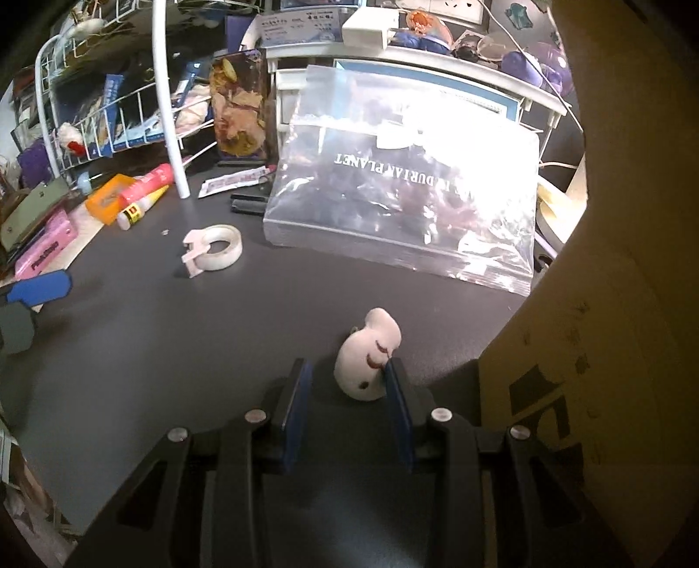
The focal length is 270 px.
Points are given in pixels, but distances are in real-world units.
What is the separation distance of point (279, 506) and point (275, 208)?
0.191 metres

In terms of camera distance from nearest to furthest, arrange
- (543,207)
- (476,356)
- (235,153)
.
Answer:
(476,356) < (543,207) < (235,153)

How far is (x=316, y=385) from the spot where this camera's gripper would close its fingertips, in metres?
0.021

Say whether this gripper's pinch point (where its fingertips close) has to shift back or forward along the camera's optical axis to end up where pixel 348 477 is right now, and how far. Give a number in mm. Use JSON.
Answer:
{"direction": "back", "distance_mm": 26}

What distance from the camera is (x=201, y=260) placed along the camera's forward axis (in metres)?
0.169

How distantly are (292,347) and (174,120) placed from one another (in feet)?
0.897

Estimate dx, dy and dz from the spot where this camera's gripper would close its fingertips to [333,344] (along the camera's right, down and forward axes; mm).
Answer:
(-9, -8, 20)

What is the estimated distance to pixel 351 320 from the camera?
0.161 metres

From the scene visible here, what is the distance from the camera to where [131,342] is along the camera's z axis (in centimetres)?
13.5

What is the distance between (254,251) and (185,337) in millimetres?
84

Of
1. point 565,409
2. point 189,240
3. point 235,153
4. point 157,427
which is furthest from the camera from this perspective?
point 235,153

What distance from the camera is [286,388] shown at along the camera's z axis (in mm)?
95

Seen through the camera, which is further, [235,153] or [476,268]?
[235,153]

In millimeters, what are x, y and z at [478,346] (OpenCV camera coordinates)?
(82, 33, 154)

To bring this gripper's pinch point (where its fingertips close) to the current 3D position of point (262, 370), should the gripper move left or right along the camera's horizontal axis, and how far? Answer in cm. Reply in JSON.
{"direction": "left", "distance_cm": 4.8}

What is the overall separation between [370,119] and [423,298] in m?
0.150

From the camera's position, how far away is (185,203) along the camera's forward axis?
240mm

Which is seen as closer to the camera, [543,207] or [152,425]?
[152,425]

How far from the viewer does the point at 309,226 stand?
0.629ft

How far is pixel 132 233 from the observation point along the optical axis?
0.207 meters

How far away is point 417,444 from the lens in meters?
0.070

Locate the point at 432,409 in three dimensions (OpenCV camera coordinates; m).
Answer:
(0.030, 0.041, 0.086)

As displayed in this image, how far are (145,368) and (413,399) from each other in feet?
0.505

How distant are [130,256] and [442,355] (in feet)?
0.887

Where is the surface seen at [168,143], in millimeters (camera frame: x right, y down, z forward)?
(-183, -153, 194)

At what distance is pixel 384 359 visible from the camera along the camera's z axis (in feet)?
0.395

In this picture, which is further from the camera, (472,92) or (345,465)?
(472,92)
